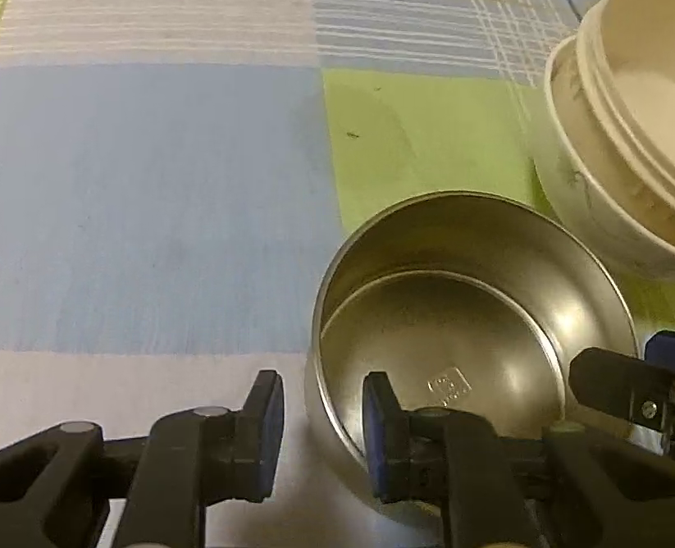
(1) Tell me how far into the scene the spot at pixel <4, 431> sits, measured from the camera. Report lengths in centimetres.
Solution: 19.2 centimetres, roughly.
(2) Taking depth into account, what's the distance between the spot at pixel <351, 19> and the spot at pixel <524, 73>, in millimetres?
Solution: Close to 101 millimetres.
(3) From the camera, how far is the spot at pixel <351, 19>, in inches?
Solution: I'd say 12.4 inches.
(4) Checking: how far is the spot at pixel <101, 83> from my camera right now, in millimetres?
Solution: 268 millimetres, roughly.
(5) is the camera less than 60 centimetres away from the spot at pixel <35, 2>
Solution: Yes.
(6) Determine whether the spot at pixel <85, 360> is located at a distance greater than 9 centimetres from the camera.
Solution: Yes.
